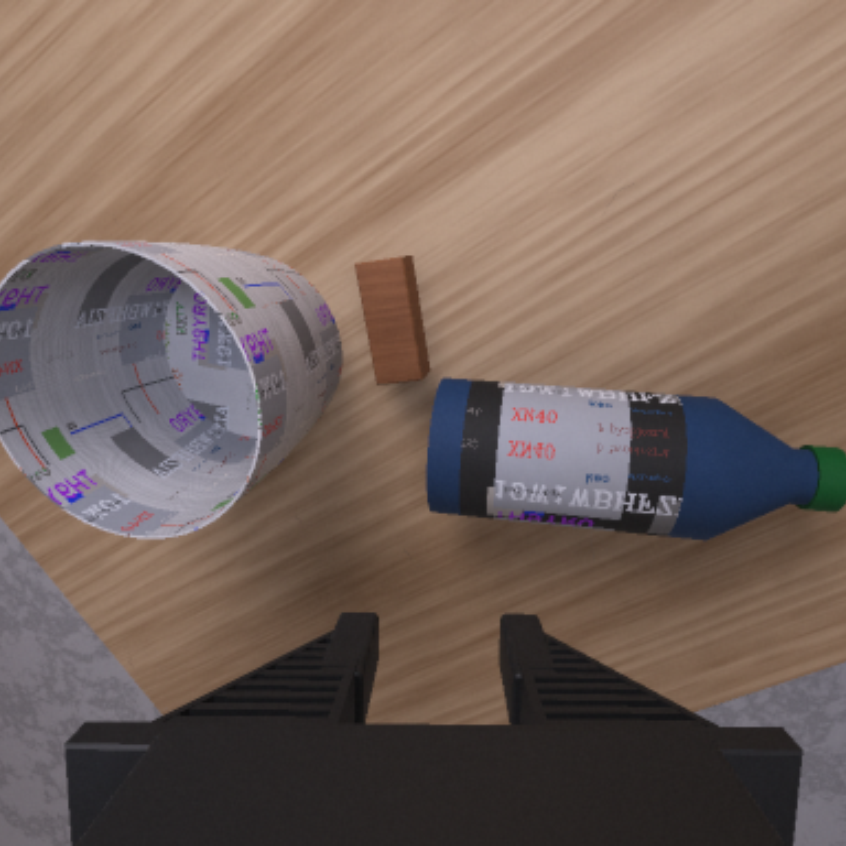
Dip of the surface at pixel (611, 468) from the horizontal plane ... 14°
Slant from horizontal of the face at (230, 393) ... 0°
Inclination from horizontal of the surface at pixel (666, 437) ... 41°
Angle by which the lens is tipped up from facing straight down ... 21°
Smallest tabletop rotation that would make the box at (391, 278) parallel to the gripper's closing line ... 80°
